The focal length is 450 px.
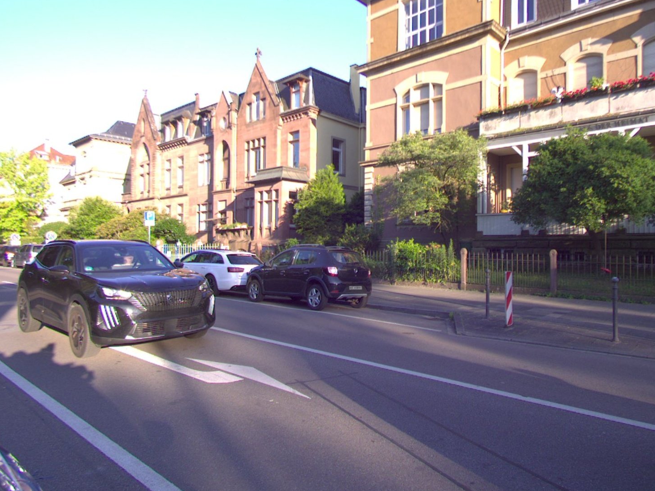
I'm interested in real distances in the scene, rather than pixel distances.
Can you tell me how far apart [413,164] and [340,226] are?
879cm

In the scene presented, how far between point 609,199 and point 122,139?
58.0m

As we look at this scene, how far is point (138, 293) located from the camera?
6.07m

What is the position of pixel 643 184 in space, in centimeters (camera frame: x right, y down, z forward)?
(810, -151, 1096)

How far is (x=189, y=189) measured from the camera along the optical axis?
39565 mm

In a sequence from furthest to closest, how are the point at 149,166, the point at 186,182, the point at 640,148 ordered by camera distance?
the point at 149,166, the point at 186,182, the point at 640,148

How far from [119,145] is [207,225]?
2573cm

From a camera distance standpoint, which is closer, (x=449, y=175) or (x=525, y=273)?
(x=525, y=273)

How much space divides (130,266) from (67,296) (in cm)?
187

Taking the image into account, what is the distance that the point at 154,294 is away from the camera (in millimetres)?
6224

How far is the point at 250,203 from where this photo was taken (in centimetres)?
3302

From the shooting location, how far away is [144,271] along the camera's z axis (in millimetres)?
6999

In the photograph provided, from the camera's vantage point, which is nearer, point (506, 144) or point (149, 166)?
point (506, 144)

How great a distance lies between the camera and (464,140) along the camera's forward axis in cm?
1572

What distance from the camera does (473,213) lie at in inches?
765

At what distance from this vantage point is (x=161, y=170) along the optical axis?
43197mm

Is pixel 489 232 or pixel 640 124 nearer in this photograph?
pixel 640 124

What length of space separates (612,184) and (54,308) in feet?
40.7

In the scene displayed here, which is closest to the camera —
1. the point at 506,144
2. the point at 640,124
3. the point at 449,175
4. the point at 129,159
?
the point at 640,124

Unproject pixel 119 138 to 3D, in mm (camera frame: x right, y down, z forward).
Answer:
(-25400, -12708, 57152)

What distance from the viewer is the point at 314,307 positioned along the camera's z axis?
11.1m

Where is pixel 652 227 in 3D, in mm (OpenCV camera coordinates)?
(10789, -569, 14181)

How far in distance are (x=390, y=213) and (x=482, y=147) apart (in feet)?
25.4
